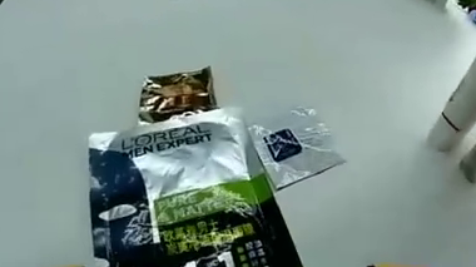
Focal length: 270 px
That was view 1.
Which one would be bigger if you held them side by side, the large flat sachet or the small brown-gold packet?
The large flat sachet

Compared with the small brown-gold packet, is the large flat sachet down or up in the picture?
Down

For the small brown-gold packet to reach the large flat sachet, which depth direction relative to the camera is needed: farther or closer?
Closer

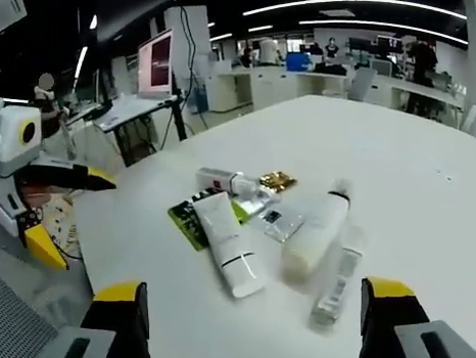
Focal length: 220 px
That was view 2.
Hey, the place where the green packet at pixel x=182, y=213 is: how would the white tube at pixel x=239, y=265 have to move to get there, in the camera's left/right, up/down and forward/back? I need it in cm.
10.3 cm to the left, 4.0 cm up and 12.3 cm forward

